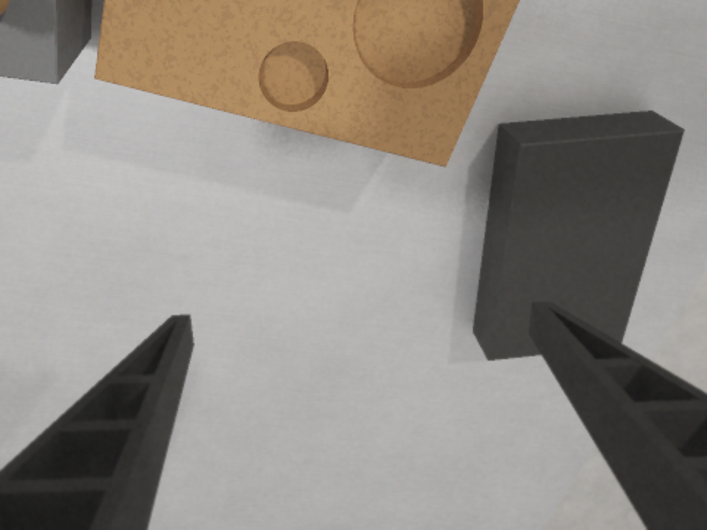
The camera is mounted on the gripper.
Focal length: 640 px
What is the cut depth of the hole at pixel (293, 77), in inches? 0.3 inches
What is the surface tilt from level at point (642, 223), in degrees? 0°
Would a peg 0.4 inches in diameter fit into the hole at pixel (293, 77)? Yep
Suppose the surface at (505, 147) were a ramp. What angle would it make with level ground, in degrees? 90°
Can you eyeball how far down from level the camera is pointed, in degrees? 56°
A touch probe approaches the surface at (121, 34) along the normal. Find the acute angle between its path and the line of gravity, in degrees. 0°
